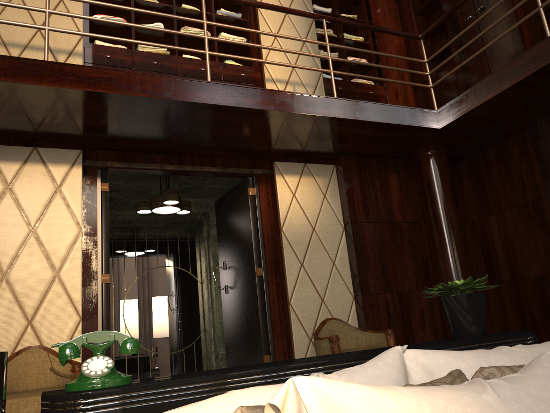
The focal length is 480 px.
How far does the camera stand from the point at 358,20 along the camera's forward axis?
5.09 metres

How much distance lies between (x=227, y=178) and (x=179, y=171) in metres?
1.05

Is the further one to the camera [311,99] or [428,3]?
[428,3]

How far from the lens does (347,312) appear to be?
388 centimetres

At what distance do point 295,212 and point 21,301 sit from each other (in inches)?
81.7

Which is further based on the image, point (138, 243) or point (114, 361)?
point (138, 243)

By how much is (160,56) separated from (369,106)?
1761 millimetres

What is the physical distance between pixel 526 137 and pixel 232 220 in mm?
2625

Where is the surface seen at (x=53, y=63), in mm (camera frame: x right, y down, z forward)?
(-1261, -814, 2718)

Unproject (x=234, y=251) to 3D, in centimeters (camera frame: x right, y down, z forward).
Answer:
(-36, 40, 423)

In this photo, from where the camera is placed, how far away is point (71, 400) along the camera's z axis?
1.02 metres

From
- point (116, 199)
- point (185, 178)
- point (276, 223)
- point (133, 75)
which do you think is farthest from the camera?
point (116, 199)

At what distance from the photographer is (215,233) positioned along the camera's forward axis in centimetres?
531

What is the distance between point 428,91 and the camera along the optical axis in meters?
4.84

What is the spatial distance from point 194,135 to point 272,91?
26.4 inches

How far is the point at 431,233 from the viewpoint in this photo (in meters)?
4.06

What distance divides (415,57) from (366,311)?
2.75m

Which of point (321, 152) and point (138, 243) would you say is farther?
point (138, 243)

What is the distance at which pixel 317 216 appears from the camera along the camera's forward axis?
4022 millimetres

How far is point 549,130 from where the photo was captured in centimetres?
384

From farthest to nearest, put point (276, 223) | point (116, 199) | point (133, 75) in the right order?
point (116, 199)
point (276, 223)
point (133, 75)

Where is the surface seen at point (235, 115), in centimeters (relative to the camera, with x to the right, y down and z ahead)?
(-27, -62, 325)

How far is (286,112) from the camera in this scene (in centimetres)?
328
